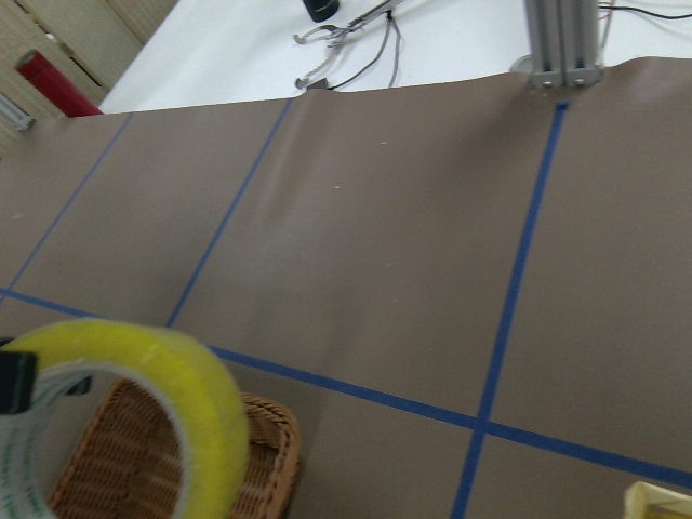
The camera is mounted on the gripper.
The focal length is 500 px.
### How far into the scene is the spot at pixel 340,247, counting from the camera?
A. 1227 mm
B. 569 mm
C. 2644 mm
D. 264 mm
B

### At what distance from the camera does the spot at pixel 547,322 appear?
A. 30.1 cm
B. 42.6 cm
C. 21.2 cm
B

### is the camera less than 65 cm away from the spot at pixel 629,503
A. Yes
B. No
A

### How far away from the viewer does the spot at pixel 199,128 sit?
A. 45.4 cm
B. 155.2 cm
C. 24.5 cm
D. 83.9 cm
D

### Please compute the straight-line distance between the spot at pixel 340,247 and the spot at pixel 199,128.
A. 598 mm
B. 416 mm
B

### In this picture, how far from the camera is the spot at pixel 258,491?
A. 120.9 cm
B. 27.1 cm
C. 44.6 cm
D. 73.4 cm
C

